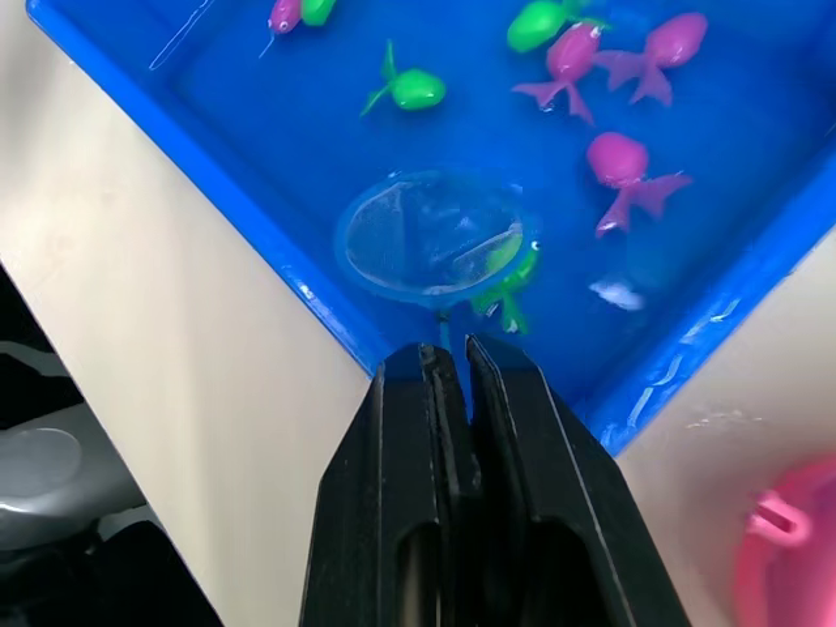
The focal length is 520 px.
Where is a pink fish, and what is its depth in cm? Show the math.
Position in the image: (619, 160)
Edge pixels: (603, 184), (686, 175)
Span in the image = √((686 − 603)² + (184 − 175)²) = 83 px
True span ≈ 2.7 cm
Distance from the camera = focal length × true span / span in the image = 520 × 2.7 / 83 = 16.9 cm
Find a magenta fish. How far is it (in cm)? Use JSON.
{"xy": [570, 55], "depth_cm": 17.8}
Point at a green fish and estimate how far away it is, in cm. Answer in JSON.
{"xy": [541, 20], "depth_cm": 18.2}
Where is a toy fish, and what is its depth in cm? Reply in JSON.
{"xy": [416, 90], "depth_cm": 19.3}
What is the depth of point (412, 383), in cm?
7.3
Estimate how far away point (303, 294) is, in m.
0.14
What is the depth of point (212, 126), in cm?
24.4
